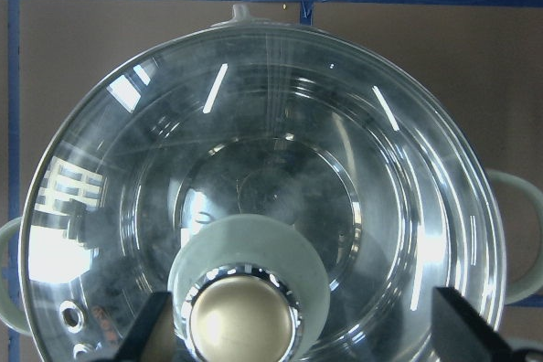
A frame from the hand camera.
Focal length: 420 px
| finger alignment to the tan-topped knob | Left by 22 mm and down by 4 mm. |
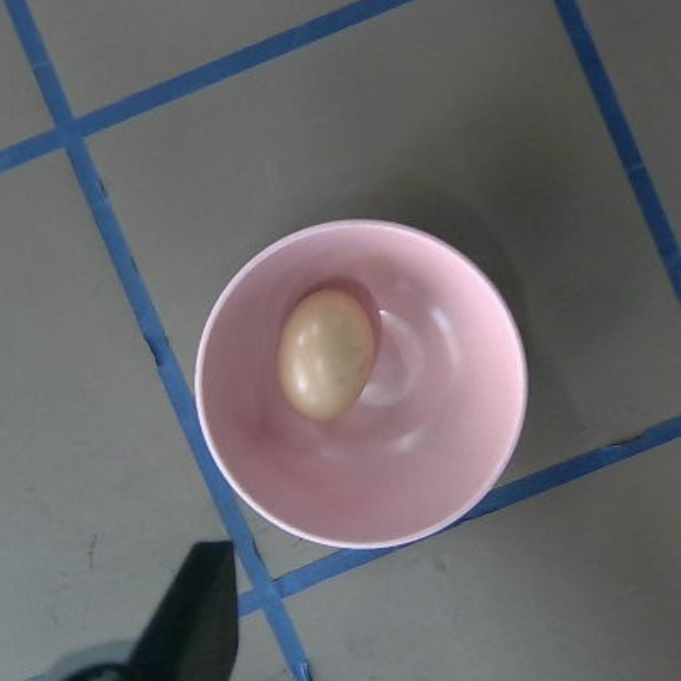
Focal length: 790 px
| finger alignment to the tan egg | Left by 49 mm and up by 3 mm. |
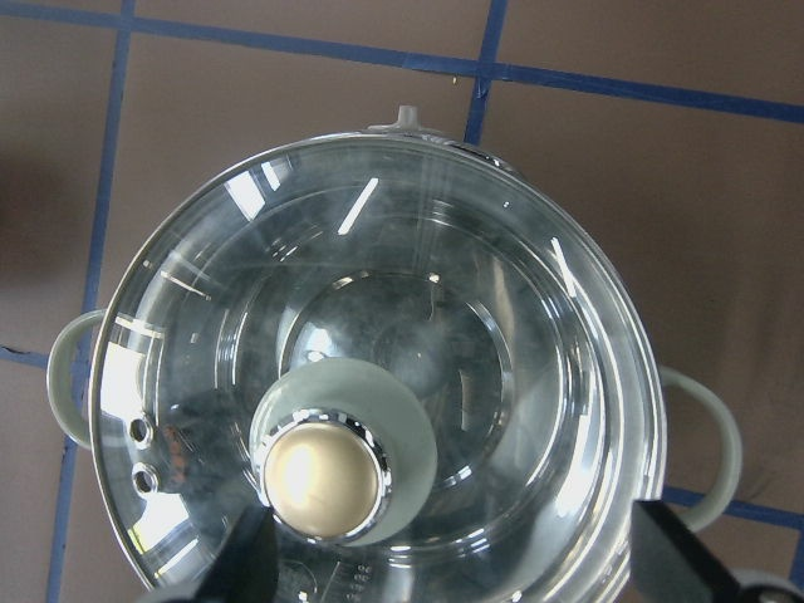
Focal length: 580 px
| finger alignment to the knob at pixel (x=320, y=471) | Left by 39 mm and up by 3 mm. |
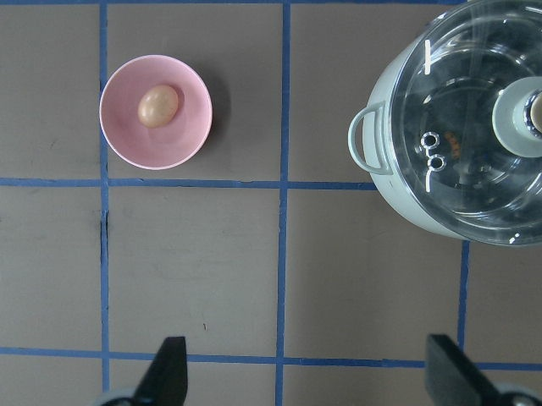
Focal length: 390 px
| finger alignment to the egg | Left by 157 mm and up by 147 mm. |
